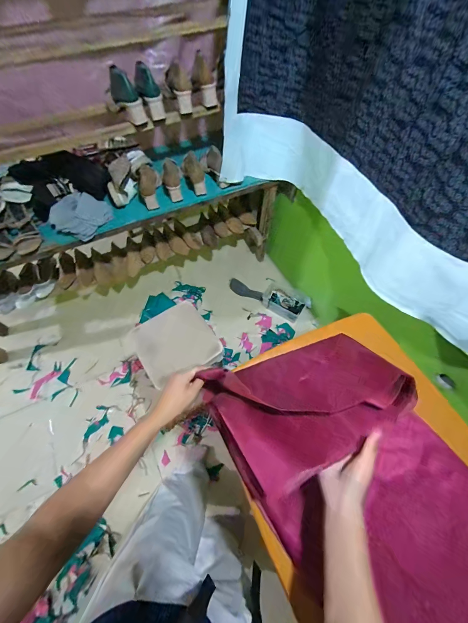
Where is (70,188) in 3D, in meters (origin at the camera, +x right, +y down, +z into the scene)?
(-0.643, -0.485, 1.006)

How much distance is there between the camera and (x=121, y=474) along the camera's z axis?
0.373m

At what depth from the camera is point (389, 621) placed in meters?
0.427

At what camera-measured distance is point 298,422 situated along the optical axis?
0.443 m

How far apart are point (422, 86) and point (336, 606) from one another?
0.947 m

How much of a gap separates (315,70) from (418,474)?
45.04 inches

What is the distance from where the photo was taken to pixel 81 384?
1.329 m

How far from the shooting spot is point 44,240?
3.137ft

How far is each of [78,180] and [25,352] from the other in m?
1.028

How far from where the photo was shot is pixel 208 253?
168.4 centimetres

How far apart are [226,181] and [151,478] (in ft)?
4.438

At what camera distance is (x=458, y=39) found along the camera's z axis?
49.5cm

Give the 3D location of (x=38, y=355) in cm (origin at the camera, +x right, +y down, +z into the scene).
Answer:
(-108.5, 24.5, 142.0)

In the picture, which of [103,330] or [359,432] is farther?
[103,330]

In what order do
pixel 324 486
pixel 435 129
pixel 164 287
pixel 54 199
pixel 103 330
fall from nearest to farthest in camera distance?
pixel 324 486 → pixel 435 129 → pixel 54 199 → pixel 103 330 → pixel 164 287

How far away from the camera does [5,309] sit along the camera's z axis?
1.316m

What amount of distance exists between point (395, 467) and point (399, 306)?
0.507m

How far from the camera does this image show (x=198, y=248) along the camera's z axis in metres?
1.622

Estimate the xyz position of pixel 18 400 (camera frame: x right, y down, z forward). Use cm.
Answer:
(-111.2, 45.8, 131.6)

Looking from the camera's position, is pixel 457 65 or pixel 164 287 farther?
pixel 164 287

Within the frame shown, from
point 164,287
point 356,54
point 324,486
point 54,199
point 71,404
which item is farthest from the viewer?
point 164,287

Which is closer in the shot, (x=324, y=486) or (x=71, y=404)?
(x=324, y=486)

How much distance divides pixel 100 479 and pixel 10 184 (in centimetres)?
114.5
